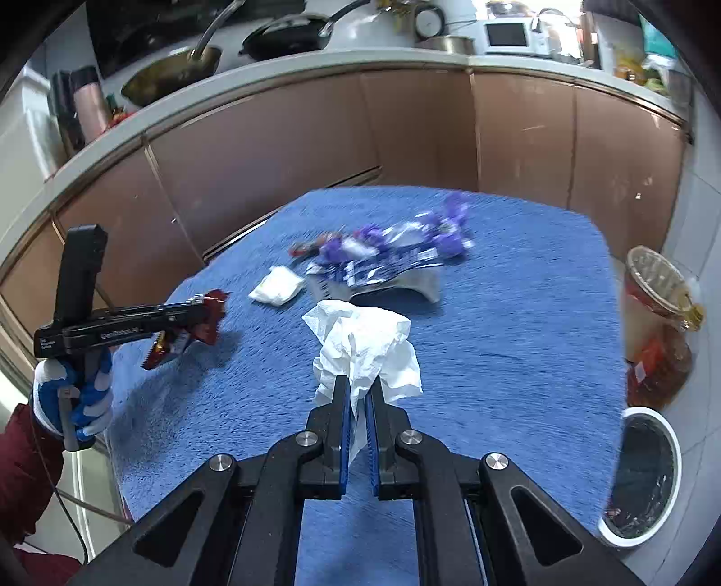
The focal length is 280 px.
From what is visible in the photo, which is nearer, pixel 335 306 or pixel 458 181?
pixel 335 306

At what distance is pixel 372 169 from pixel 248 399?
74.1 cm

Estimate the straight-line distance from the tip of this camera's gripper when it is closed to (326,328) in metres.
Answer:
0.033

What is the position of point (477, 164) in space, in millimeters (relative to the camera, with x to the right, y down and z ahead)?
(559, -681, 1054)

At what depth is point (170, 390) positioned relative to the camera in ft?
0.822

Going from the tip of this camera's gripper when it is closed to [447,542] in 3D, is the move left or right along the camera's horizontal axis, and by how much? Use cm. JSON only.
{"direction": "right", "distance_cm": 1.7}

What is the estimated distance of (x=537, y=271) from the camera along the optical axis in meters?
0.261

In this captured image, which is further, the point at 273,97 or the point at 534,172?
the point at 534,172

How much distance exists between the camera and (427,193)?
17.21 inches

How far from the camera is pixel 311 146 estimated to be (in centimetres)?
59.9

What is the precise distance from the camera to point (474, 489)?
0.198ft

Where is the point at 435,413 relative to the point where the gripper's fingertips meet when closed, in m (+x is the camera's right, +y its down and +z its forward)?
(0.056, 0.037, 0.058)

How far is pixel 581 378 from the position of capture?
0.167 meters

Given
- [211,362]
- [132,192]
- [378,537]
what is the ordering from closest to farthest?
1. [378,537]
2. [211,362]
3. [132,192]

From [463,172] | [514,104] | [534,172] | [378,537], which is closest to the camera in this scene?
[378,537]

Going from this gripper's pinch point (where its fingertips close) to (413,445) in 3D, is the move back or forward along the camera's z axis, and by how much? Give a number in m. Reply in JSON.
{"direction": "back", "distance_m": 0.056}

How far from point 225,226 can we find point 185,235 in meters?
0.100

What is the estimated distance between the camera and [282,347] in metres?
0.264

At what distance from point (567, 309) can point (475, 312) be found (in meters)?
0.102

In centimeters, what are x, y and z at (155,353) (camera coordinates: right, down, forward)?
(-19.7, 4.0, 21.8)

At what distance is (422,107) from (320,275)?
85.1 cm

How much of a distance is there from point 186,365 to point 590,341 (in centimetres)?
42.1

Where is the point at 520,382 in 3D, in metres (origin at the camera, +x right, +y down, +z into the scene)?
(0.128, 0.055, 0.183)

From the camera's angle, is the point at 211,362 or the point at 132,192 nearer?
the point at 211,362

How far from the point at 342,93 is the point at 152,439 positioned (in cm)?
80.9

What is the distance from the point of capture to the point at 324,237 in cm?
35.8

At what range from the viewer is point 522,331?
0.707 feet
